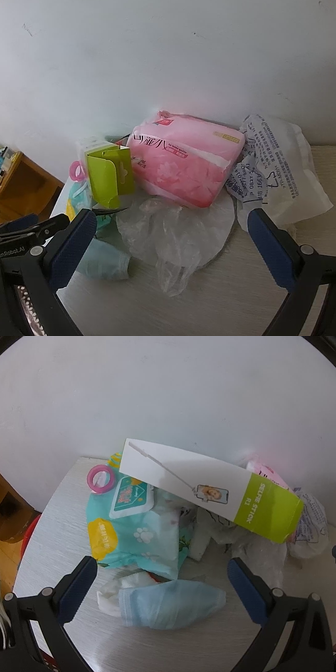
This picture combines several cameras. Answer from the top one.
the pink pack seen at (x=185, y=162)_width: 12.6 cm.
